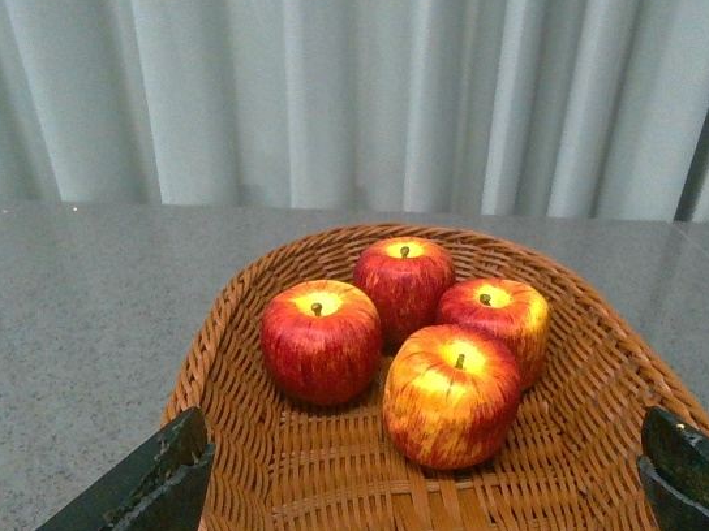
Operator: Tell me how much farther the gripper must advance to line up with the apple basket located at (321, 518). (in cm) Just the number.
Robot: 8.4
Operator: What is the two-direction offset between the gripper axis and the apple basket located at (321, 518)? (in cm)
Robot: left 3.1 and down 13.9
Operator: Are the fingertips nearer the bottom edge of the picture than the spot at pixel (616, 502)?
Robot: no
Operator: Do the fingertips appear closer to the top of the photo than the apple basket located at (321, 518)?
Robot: yes
